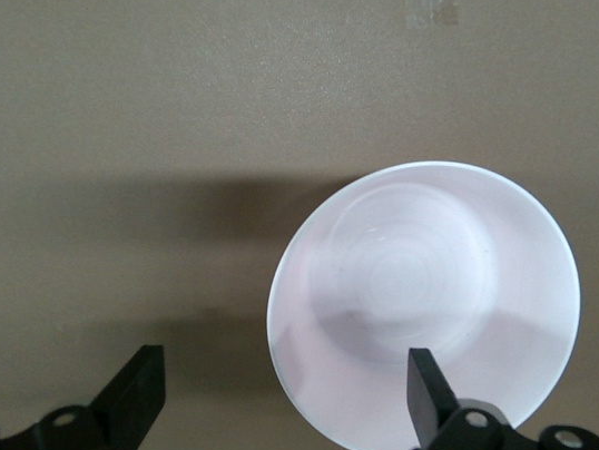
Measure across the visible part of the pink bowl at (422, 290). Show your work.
Physical span ~ 12.1 cm
Opposite edges: (268, 343), (576, 266)
Span in the image = sqrt((576 - 268)**2 + (343 - 266)**2) = 317 px
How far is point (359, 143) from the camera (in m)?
0.194
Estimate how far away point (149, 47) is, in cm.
18.3
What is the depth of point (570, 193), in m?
0.204
